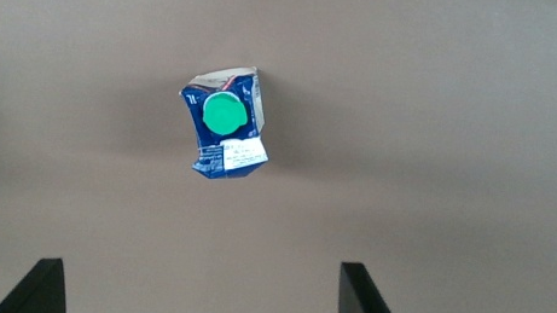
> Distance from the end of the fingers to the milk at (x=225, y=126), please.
About 21.1cm.
